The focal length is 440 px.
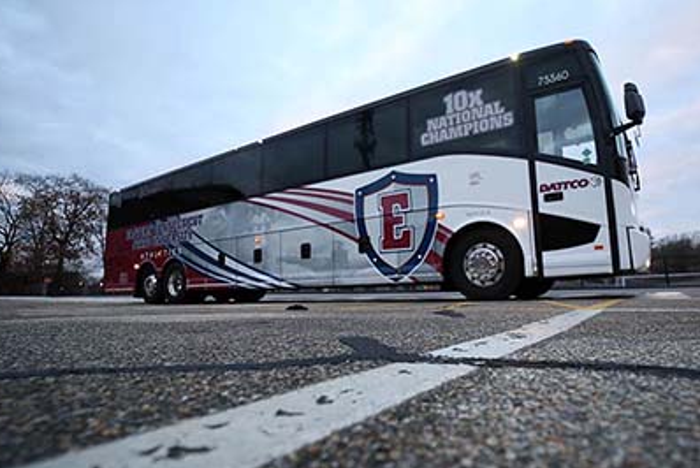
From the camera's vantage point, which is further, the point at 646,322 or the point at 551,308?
the point at 551,308

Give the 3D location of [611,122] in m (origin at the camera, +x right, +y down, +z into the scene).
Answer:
(3.25, -1.39, 5.14)

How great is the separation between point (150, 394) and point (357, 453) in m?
0.62

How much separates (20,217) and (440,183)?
34398 mm

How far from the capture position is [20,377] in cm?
126

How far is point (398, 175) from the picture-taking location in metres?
6.69

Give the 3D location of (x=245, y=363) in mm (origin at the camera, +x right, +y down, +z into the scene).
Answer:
(-331, 418, 1454)

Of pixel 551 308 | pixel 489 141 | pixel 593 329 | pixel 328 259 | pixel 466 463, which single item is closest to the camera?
pixel 466 463

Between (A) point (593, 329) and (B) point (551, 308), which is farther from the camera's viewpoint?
(B) point (551, 308)

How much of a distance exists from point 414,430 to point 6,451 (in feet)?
2.11

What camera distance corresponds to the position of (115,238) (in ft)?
40.7

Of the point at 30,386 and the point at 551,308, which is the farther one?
the point at 551,308

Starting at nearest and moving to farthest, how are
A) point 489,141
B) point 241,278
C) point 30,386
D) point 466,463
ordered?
point 466,463, point 30,386, point 489,141, point 241,278

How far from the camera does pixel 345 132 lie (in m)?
7.59

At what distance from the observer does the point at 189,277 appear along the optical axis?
10.0 metres

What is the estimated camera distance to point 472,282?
591 centimetres

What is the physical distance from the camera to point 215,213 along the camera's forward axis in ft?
31.5

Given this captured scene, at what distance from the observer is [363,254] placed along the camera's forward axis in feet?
22.9

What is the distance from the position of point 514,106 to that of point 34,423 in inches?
237

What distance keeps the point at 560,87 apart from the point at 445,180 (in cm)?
190

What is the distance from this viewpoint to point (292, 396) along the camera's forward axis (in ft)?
3.38

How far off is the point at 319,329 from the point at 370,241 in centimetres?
456

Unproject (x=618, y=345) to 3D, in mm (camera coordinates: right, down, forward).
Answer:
(1033, 427, 1586)
